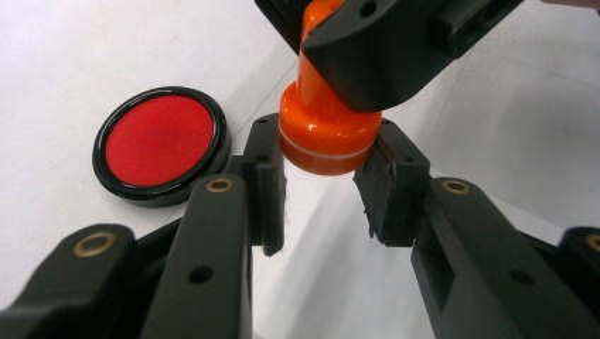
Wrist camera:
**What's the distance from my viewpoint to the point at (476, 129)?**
I'd estimate 6.5 in.

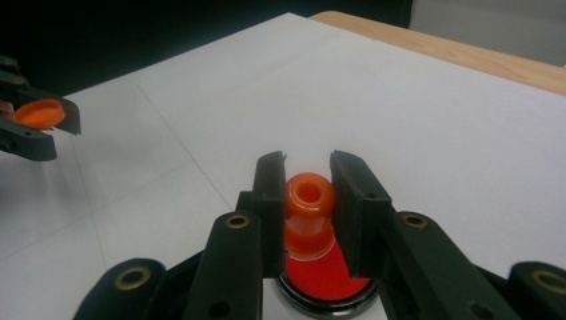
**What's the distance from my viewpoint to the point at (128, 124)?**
I'd estimate 12.7 in.

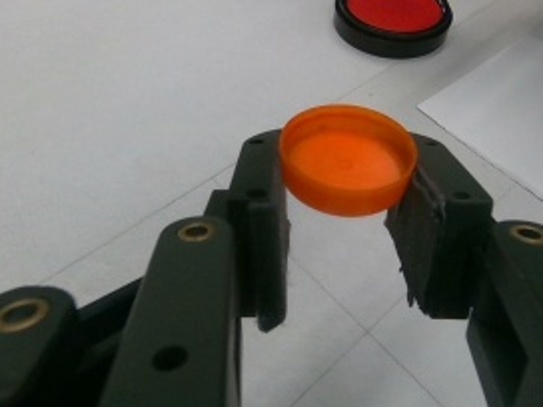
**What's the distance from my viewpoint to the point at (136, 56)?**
I'd estimate 9.5 in.

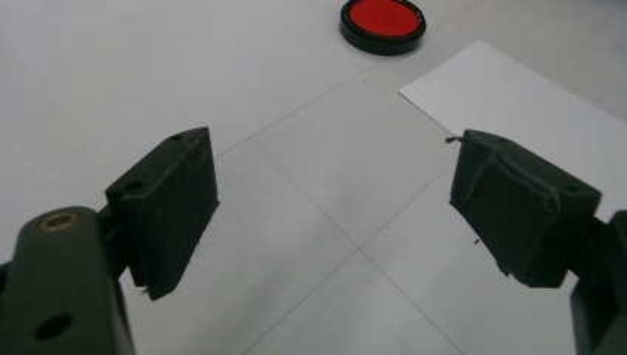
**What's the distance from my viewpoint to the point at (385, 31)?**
I'd estimate 9.6 in.

